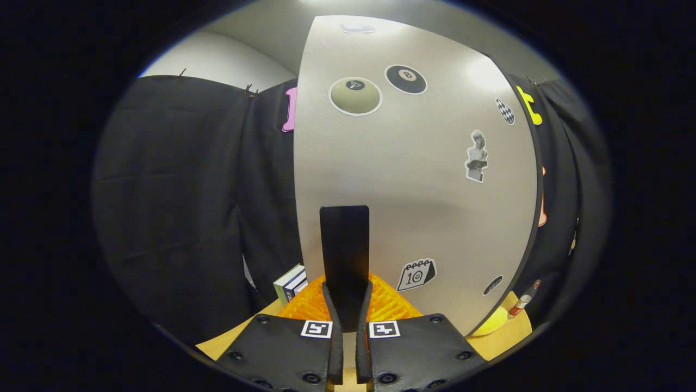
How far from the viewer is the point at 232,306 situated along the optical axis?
22.65 inches

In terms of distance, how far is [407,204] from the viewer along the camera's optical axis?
157 millimetres

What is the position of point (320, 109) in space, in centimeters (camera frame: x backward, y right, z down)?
(-14.0, -2.9, -9.8)

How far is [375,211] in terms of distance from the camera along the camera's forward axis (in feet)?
0.515

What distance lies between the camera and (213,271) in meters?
0.564

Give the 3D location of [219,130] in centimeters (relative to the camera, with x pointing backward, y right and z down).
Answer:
(-59.7, -62.3, -38.9)

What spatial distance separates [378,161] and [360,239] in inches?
3.07

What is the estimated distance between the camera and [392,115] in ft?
0.485

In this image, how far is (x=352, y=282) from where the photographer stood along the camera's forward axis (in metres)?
0.130

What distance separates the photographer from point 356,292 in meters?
0.130

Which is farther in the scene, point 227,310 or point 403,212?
point 227,310

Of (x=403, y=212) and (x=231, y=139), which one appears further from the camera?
(x=231, y=139)

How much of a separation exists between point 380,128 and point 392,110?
0.088 feet

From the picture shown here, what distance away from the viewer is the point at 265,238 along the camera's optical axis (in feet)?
2.290

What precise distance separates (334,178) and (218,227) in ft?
2.484

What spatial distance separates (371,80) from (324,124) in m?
0.076

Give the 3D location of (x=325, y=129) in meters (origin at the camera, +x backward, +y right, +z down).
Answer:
(-0.144, -0.024, -0.074)

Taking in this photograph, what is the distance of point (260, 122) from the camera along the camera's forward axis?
68.0 cm

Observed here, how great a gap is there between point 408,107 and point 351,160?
8.7 cm

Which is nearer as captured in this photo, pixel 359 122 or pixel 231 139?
pixel 359 122

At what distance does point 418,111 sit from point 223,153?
832 millimetres
